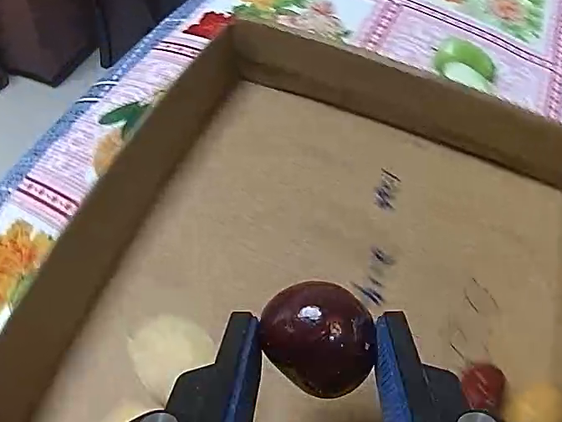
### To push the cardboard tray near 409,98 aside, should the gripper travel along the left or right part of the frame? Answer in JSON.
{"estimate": "right"}

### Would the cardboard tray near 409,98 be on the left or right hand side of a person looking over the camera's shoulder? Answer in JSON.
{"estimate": "right"}

